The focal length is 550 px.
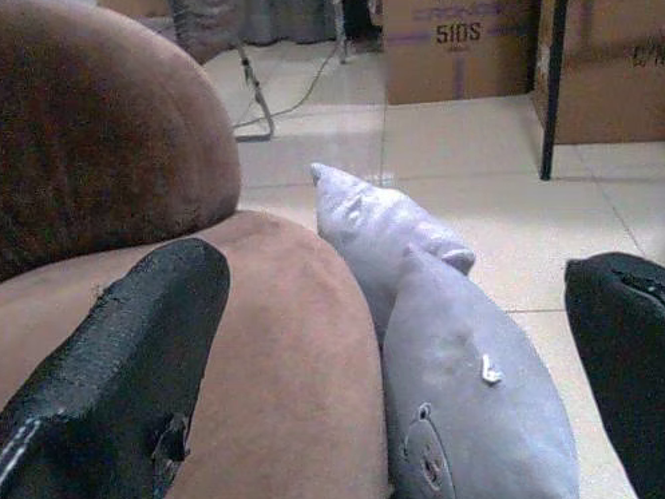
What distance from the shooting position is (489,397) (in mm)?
409

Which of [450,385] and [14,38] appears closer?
[450,385]

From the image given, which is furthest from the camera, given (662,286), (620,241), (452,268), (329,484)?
(620,241)

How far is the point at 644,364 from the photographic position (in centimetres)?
7.6

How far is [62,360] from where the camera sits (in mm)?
64

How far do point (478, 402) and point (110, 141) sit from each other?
18.56 inches

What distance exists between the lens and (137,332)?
69 millimetres

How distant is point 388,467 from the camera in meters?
0.501

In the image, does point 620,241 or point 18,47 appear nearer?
point 18,47

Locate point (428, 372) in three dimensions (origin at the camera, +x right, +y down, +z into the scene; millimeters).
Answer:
(81, 103, 462)

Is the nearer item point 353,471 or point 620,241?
point 353,471

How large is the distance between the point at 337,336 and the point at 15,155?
412mm

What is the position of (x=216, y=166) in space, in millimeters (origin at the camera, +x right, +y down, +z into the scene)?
(-141, -101, 667)

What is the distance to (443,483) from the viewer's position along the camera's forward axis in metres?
0.413

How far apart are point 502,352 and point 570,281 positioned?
36.0 cm

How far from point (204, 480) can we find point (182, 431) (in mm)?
323

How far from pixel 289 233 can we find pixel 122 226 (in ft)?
0.656

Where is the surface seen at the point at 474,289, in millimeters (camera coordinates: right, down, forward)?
(134, 38, 515)

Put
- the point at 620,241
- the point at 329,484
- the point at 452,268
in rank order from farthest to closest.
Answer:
the point at 620,241, the point at 452,268, the point at 329,484

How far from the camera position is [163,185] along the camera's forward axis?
0.642 m

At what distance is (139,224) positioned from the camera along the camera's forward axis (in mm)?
661

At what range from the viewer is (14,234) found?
2.102 feet

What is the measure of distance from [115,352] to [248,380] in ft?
1.262
